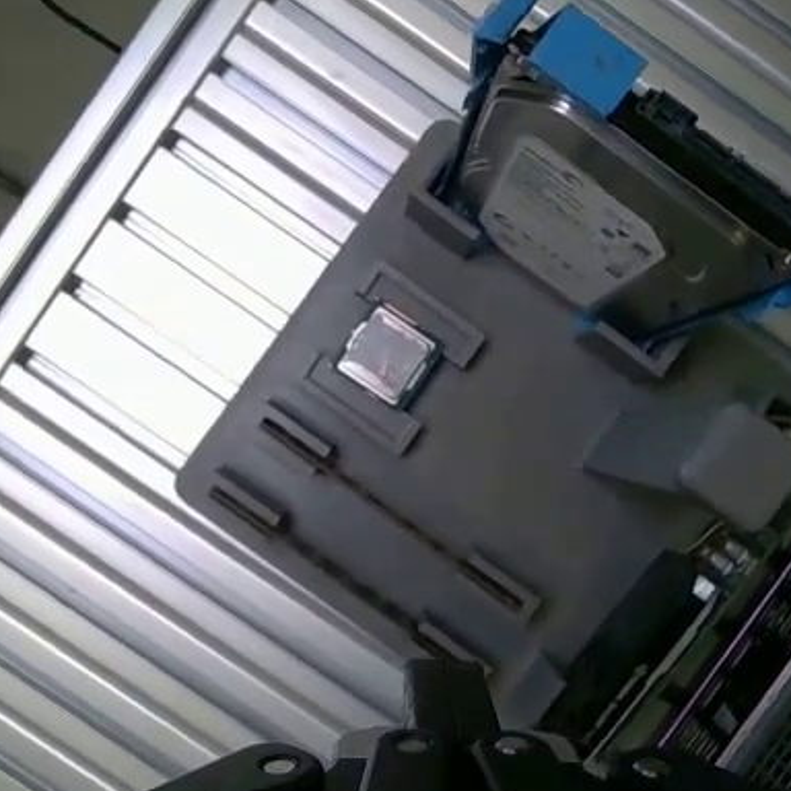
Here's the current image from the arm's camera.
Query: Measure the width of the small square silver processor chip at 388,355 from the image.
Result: 3.5 cm.
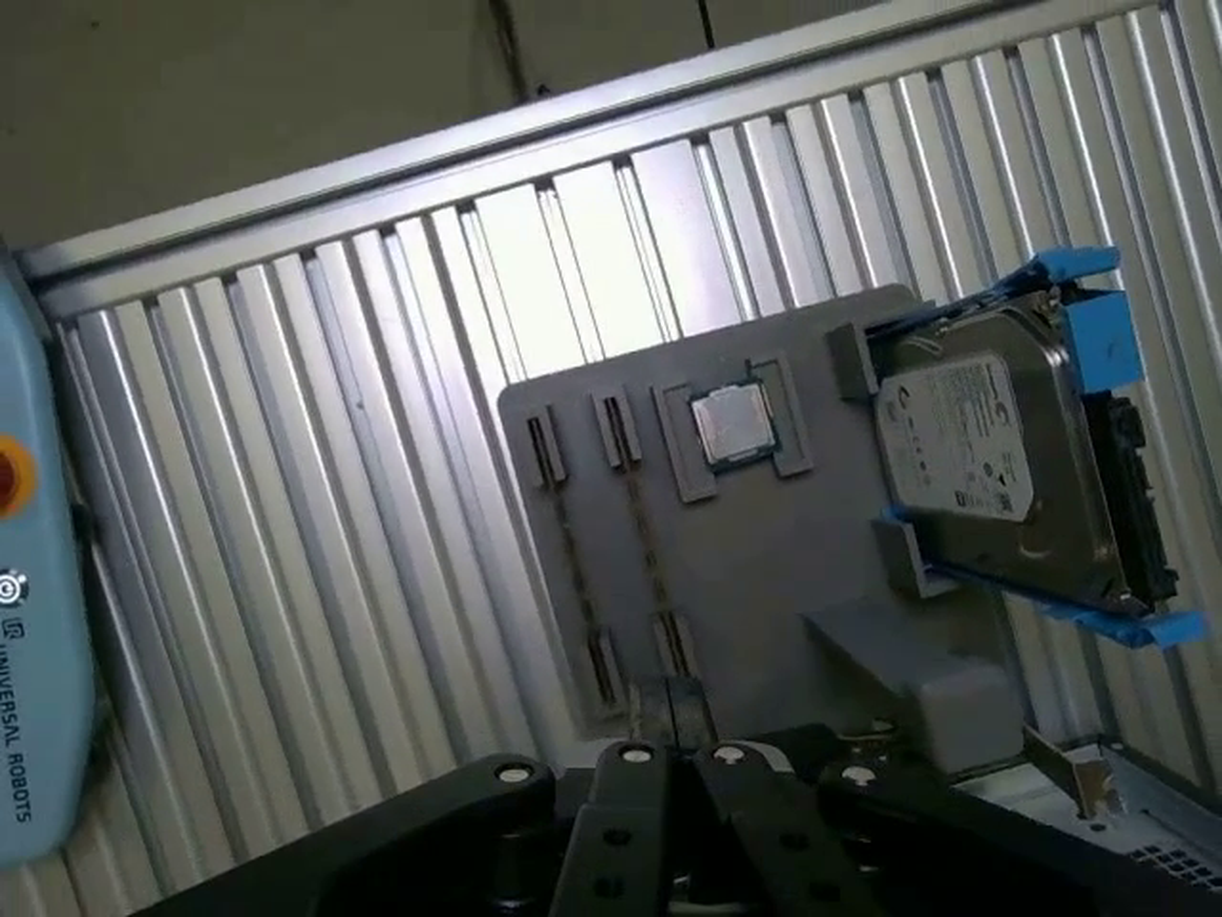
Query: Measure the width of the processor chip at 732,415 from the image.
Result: 3.4 cm.
